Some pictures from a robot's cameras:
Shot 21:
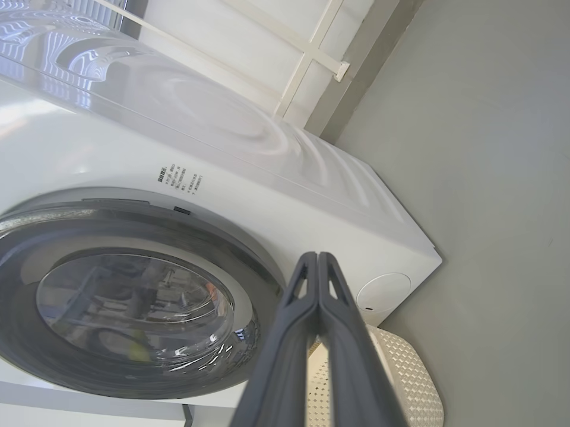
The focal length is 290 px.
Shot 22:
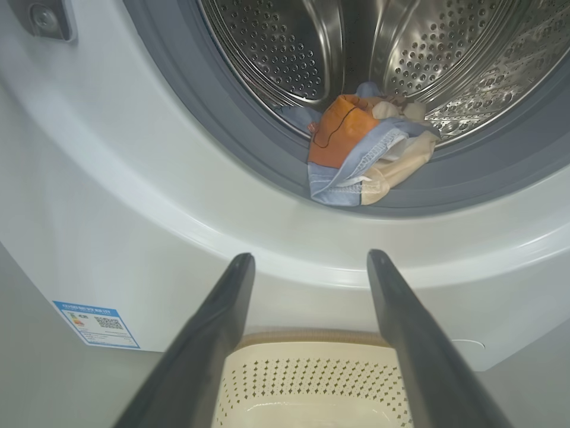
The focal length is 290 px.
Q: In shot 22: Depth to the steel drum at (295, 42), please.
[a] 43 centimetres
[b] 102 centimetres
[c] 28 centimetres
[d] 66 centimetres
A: a
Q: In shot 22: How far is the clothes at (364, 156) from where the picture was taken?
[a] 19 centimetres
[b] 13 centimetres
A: a
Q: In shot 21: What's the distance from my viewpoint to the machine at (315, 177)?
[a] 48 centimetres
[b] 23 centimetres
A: a
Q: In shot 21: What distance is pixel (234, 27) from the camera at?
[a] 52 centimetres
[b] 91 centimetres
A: b
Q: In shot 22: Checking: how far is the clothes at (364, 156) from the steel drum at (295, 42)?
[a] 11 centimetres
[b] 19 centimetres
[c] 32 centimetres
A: c
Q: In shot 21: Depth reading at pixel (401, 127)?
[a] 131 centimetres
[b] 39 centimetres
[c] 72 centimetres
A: c
